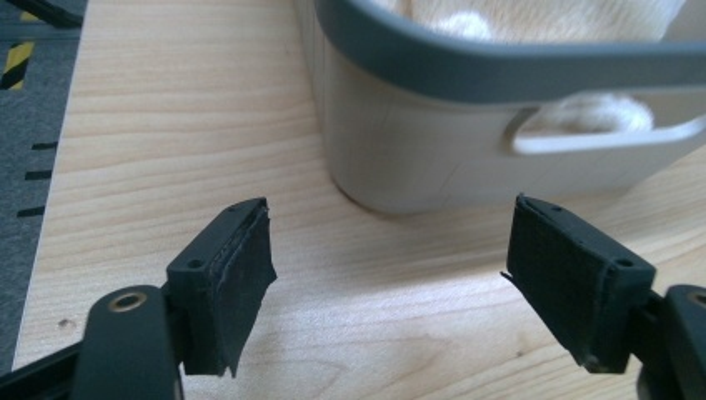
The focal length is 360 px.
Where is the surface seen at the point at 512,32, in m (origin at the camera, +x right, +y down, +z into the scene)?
(0.057, -0.060, 0.128)

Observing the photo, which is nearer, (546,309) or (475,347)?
(546,309)

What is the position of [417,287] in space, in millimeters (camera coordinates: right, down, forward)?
(26, 35, 142)

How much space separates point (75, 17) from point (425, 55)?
133.6 cm

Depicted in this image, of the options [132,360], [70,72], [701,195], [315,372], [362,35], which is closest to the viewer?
[132,360]

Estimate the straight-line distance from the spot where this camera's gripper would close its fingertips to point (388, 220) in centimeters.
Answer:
4.3

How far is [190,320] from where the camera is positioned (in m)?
0.067

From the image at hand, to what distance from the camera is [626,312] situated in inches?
2.65

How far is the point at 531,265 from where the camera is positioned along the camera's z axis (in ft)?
0.293

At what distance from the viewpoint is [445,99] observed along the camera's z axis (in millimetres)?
87

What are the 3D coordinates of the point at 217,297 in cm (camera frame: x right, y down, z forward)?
(-2.5, 1.8, 6.8)

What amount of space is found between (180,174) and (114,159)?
0.029m

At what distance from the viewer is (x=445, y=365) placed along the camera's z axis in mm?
128

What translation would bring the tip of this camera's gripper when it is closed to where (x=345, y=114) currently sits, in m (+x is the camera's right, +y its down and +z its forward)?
(-0.013, -0.033, 0.001)

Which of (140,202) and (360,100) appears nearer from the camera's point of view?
(360,100)

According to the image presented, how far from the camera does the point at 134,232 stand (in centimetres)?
13.9

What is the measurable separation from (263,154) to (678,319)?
0.486 ft

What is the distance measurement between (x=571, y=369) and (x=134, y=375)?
14.6 cm

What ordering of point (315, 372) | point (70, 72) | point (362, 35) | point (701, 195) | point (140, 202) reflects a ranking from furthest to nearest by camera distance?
point (70, 72)
point (701, 195)
point (140, 202)
point (315, 372)
point (362, 35)

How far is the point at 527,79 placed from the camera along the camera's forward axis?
8.5 centimetres

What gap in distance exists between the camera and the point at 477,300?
0.142m

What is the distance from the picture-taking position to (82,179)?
0.147 m

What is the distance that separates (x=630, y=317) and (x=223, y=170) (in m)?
0.146

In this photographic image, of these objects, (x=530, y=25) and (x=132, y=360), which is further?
(x=530, y=25)

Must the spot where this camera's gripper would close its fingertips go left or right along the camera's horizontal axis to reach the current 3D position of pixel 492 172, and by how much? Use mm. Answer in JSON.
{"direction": "right", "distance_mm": 41}

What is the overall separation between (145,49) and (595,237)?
216 millimetres

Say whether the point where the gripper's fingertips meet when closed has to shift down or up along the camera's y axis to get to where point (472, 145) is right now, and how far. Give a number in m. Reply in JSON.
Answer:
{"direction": "up", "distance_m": 0.023}
